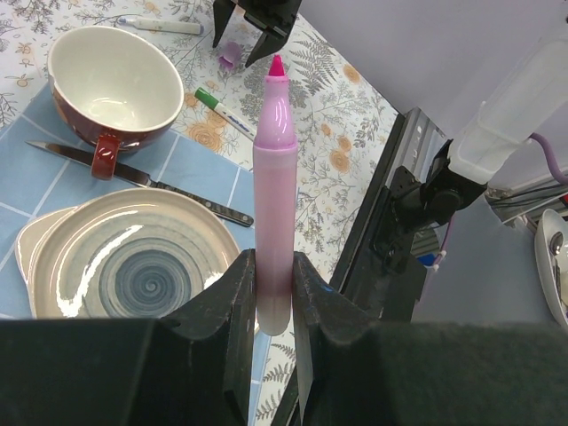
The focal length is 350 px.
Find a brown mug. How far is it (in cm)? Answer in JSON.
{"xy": [117, 89], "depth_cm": 35.8}
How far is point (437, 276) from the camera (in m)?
0.57
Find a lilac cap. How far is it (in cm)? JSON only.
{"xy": [232, 52], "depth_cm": 49.3}
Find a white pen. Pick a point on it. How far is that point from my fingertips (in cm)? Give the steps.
Where the fingertips would meet: pixel (273, 258), depth ≈ 14.9 cm
White pen: pixel (138, 22), depth ≈ 42.9 cm
Forward = object depth - fingertip depth = 42.9 - 14.9 = 28.0 cm
Right of the fingertips ≈ -17.1 cm
Down from the fingertips ≈ -25.9 cm
Total distance = √(forward² + right² + down²) = √(28.0² + (-17.1)² + (-25.9)²) = 41.8 cm
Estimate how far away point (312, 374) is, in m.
0.05
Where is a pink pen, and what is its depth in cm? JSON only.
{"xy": [275, 148], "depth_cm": 10.4}
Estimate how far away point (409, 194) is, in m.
0.54
